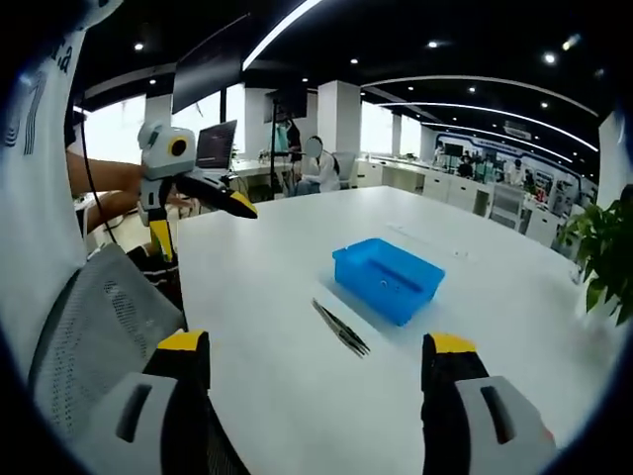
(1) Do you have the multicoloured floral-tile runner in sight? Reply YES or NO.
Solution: NO
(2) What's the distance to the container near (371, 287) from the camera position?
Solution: 30.3 cm
